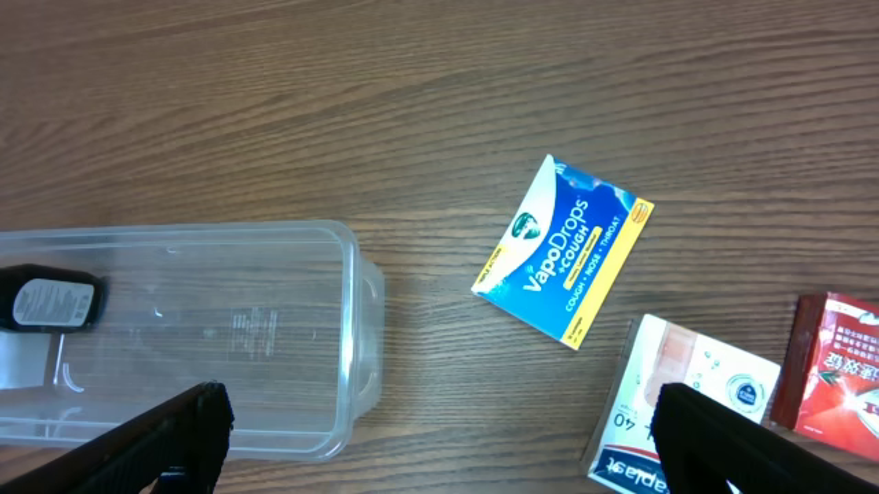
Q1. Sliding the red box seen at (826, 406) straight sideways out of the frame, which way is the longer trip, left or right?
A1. Left.

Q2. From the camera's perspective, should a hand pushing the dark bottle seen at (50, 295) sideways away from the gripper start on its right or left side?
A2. Right.

